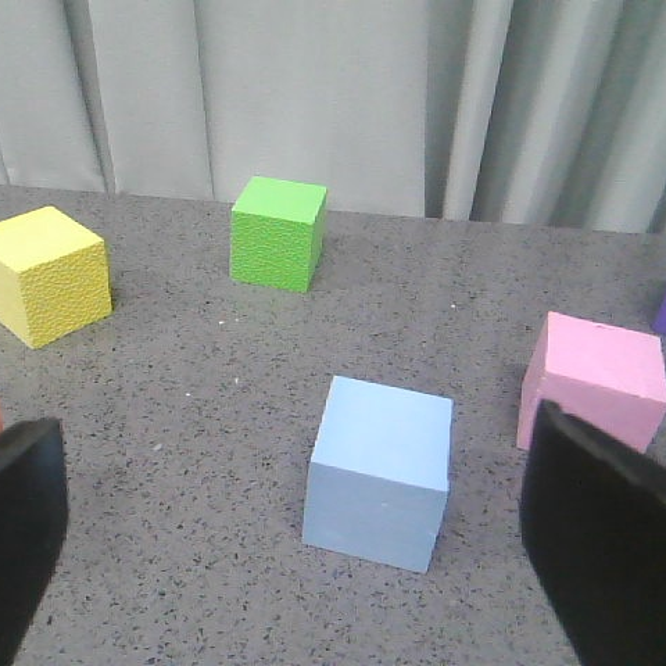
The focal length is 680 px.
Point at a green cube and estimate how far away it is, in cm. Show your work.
Pixel: (275, 214)
Endpoints: (268, 285), (284, 181)
Size in pixels = √((284 - 268)² + (285 - 181)²) = 105 px
Physical size ≈ 8.2 cm
Distance from the camera = focal length · physical size / size in pixels = 680 · 8.2 / 105 = 53.1 cm
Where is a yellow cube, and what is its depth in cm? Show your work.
Pixel: (40, 264)
Endpoints: (25, 214), (63, 333)
Size in pixels = √((63 - 25)² + (333 - 214)²) = 125 px
Physical size ≈ 8.3 cm
Distance from the camera = focal length · physical size / size in pixels = 680 · 8.3 / 125 = 45.2 cm
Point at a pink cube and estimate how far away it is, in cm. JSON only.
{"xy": [602, 371], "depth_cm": 36.6}
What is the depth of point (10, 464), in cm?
8.3
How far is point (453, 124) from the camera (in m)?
0.598
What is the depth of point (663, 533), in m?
0.073
